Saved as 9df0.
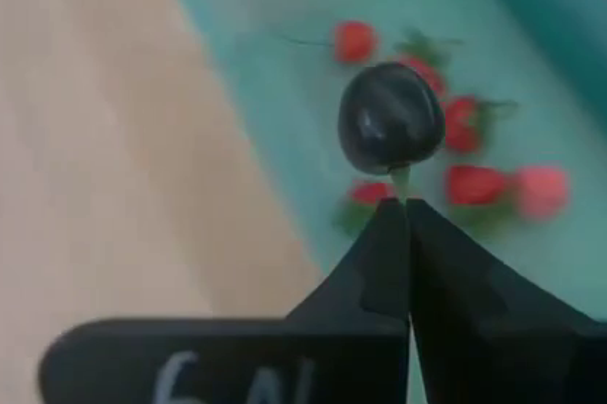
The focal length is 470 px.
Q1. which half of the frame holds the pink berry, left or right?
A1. Right

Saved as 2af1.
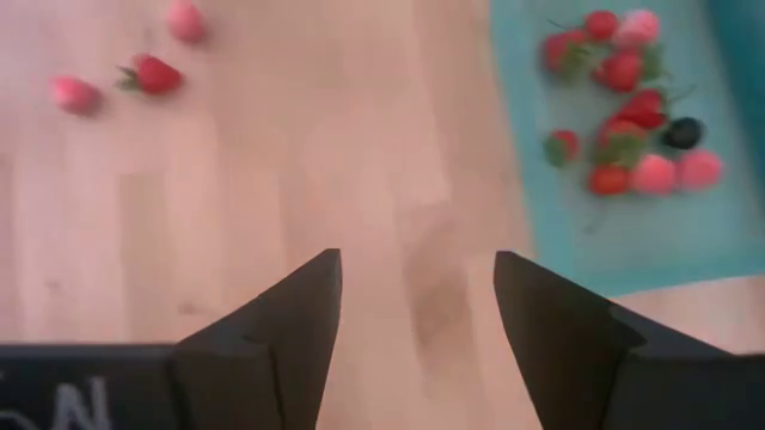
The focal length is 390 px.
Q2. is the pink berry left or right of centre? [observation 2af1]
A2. Left

